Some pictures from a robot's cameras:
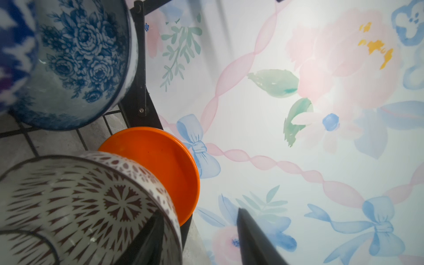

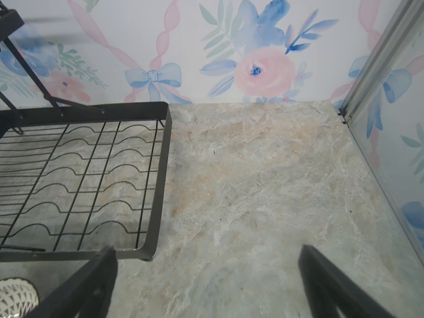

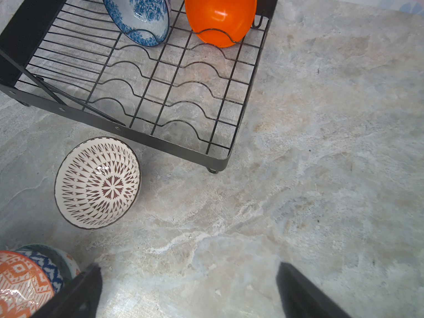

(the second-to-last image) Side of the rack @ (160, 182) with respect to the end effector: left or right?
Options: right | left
left
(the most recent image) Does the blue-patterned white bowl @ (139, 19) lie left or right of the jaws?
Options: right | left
left
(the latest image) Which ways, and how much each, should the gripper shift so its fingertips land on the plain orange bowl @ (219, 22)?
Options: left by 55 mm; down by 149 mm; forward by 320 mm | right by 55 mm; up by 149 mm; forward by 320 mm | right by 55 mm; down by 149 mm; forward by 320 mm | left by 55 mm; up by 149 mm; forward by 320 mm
right by 55 mm; up by 149 mm; forward by 320 mm
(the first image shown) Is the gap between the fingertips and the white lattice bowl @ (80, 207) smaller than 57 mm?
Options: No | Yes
No
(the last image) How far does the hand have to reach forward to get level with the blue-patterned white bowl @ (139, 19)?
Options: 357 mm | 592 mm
357 mm
